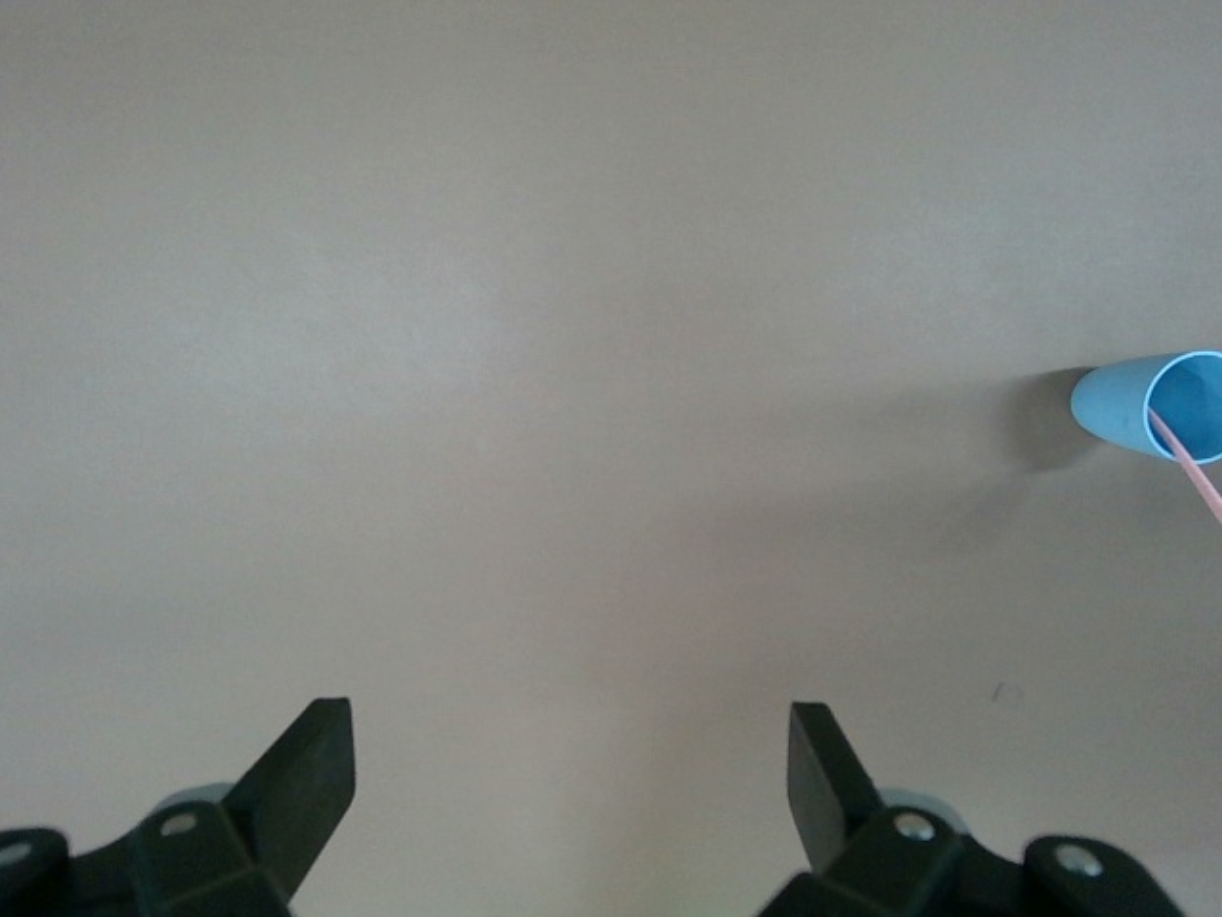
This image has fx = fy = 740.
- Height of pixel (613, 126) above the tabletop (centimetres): 0.0
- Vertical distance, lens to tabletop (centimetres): 60.3
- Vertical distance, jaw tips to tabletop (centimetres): 44.9
